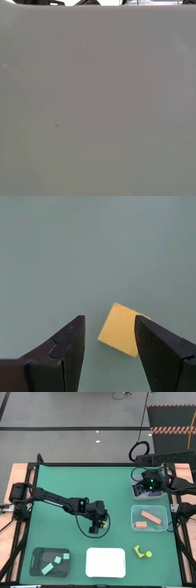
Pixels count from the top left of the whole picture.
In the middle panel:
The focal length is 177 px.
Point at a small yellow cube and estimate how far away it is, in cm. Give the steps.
Position in the image: (121, 329)
Edge pixels: (116, 348), (134, 310)
Apparent size = sqrt((134 - 116)^2 + (348 - 310)^2) = 42 px
True size: about 2.9 cm
Distance = focal length * true size / apparent size = 177 * 2.9 / 42 = 12.2 cm
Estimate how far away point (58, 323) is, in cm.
14.1
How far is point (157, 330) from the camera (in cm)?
8.3
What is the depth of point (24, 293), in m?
0.149
